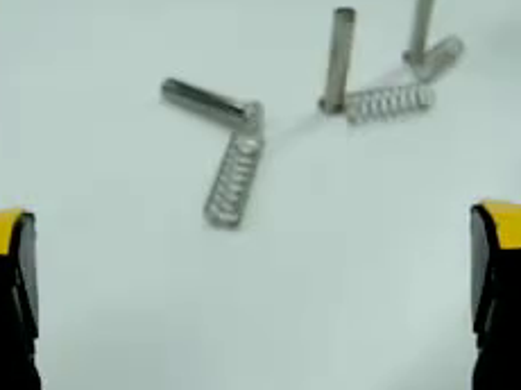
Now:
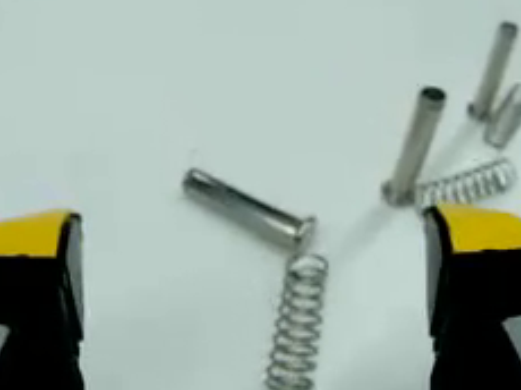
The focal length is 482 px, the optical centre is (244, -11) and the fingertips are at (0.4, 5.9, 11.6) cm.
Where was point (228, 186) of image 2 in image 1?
[196, 89]
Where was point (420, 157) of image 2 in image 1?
[344, 72]
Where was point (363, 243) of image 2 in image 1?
[300, 137]
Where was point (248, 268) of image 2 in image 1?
[204, 144]
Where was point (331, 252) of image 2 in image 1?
[272, 139]
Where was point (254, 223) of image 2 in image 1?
[215, 115]
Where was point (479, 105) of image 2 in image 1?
[413, 52]
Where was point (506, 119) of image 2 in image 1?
[435, 60]
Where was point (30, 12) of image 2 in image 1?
out of view
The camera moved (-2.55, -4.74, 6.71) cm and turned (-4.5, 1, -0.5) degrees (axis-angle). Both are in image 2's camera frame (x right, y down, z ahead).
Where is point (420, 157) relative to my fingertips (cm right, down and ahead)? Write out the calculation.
In image 1: (344, 72)
Lens distortion: too large to triangulate
Depth by eye ≈ 17.7 cm
Right of the camera ≈ 7.1 cm
Down from the camera ≈ 6.8 cm
From the fingertips = (right, down, depth) - fingertips = (7.1, 6.8, 17.7) - (0.4, 5.9, 11.6) = (6.7, 0.9, 6.1) cm
Between the fingers? no
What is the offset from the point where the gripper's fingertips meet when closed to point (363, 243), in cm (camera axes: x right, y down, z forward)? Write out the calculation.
In image 1: (300, 137)
Lens distortion: too large to triangulate
Depth by eye ≈ 16.8 cm
Right of the camera ≈ 4.7 cm
Down from the camera ≈ 10.1 cm
From the fingertips = (right, down, depth) - fingertips = (4.7, 10.1, 16.8) - (0.4, 5.9, 11.6) = (4.3, 4.2, 5.2) cm
Between the fingers? no
